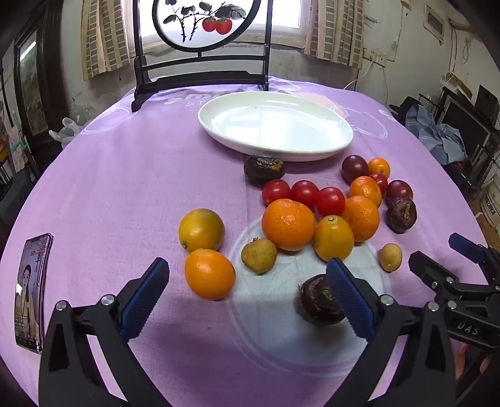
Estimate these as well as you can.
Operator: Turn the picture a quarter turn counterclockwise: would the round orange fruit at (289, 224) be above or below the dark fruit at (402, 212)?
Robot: Below.
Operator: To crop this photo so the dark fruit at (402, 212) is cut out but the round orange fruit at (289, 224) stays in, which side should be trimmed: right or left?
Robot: Right.
